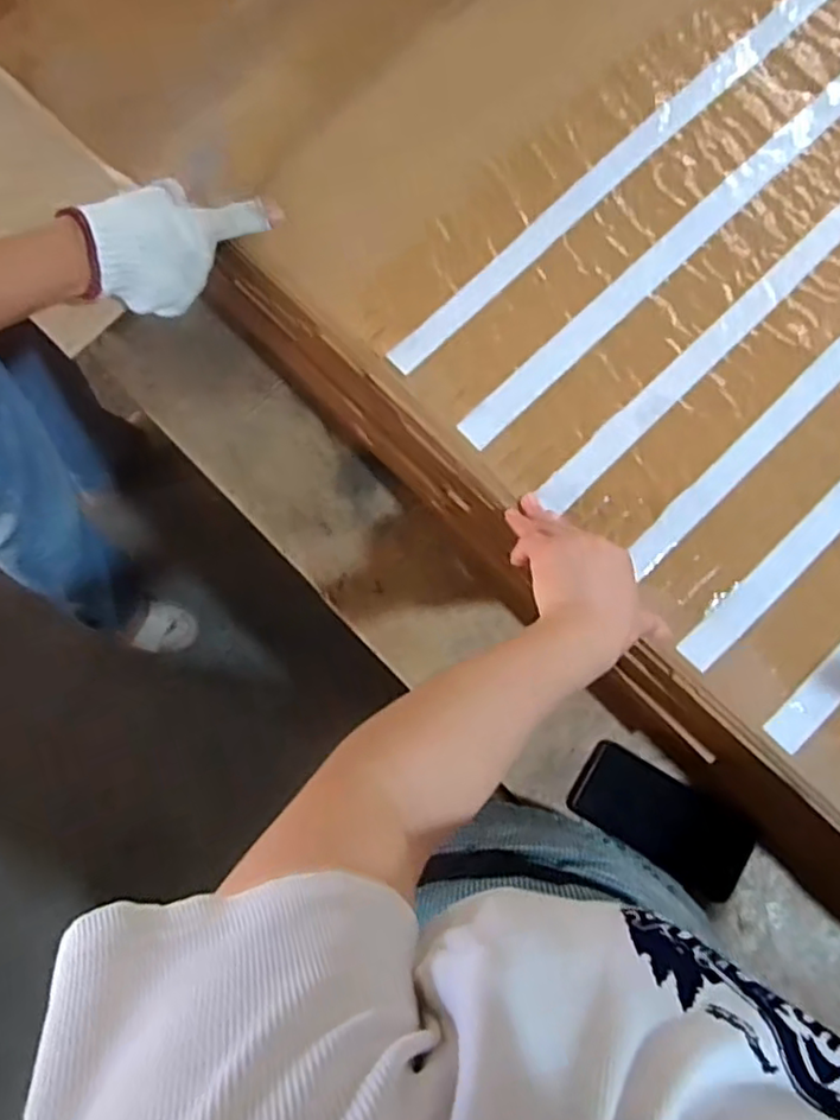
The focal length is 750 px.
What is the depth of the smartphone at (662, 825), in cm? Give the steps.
Edge pixels: (585, 763), (741, 876)
Physical size across the line of sight ≈ 18.1 cm
Apparent size = √((741 − 585)² + (876 − 763)²) = 193 px
Distance from the camera = focal length × physical size / apparent size = 750 × 18.1 / 193 = 70.3 cm
